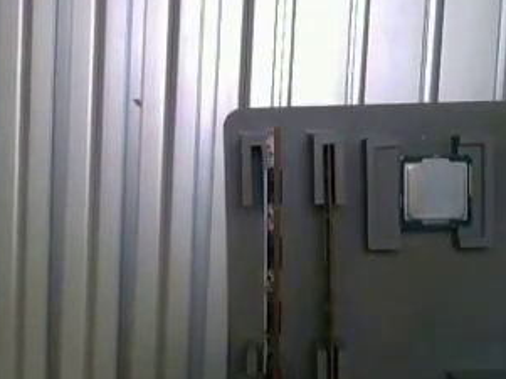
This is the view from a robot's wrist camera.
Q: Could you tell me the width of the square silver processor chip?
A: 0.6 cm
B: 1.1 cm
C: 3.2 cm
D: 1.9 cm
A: C: 3.2 cm
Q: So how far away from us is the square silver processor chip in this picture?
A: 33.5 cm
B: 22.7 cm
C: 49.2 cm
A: A: 33.5 cm
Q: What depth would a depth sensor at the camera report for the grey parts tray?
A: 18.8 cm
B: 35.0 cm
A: B: 35.0 cm
